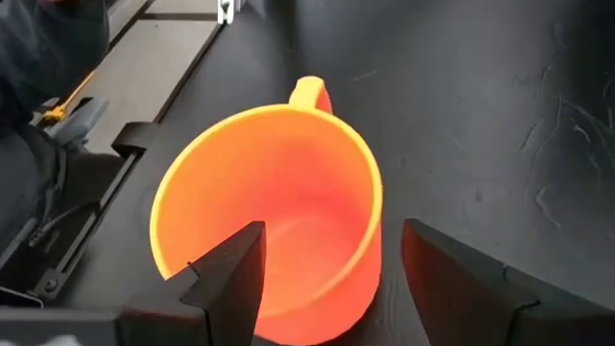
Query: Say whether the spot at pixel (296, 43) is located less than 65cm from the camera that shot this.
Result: Yes.
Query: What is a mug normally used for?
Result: A mug is normally used for holding drinks such as coffee or tea.
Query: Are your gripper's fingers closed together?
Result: No, there is a gap between the two fingers.
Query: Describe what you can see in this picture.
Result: A bright orange cup with a handle sits on a dark, scuffed surface in front of two dark gripper fingers, with some dark items and a pale panel at the left.
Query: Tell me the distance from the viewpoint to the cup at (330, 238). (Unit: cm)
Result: 20.2cm.
